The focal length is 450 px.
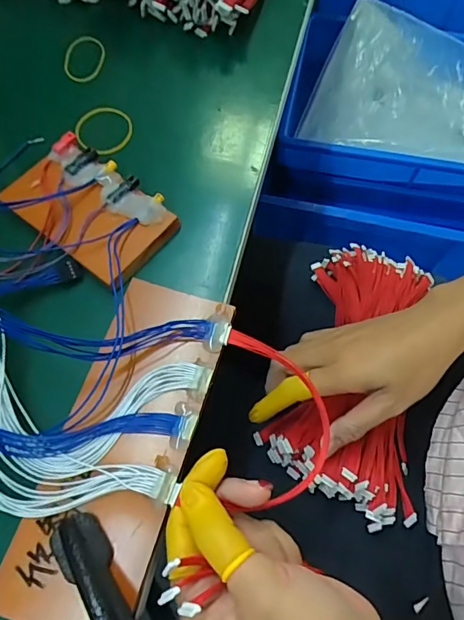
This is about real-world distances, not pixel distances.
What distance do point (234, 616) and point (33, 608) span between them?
10.3 cm

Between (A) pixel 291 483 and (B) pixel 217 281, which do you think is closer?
(B) pixel 217 281

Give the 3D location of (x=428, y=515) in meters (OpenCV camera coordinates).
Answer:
(0.154, 0.160, 0.354)

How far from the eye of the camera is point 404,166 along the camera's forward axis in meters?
0.674

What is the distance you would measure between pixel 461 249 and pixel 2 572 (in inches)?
26.86

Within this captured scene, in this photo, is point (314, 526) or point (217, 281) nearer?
point (217, 281)

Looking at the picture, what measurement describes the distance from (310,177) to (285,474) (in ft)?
1.674

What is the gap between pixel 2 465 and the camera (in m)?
0.256

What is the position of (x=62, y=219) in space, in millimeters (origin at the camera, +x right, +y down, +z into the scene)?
(-123, -66, 329)

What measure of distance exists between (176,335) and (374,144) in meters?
0.523

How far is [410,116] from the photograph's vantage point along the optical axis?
0.740 metres

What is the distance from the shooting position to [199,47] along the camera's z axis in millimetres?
416

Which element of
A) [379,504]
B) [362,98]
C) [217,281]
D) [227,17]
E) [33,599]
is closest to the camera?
[33,599]

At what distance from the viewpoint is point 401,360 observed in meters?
0.337

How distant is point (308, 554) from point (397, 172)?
560 mm

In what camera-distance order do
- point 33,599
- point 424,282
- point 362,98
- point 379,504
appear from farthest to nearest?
point 362,98
point 424,282
point 379,504
point 33,599

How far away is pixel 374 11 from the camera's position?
72.7 centimetres

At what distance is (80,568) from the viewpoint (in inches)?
8.41

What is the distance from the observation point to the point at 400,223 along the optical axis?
0.671 metres

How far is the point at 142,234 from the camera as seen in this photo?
324mm

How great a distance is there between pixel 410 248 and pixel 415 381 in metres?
0.421

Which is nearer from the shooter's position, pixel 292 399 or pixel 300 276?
pixel 292 399

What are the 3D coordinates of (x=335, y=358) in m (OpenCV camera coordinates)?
(0.081, 0.038, 0.357)
